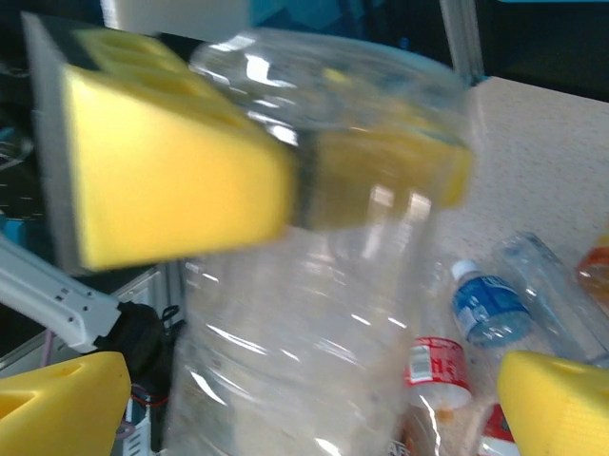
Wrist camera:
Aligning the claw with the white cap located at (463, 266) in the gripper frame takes 174 mm right and 147 mm down.
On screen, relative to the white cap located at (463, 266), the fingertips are lower.
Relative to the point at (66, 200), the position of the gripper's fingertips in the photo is lower.
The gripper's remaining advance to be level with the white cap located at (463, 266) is 288 mm.
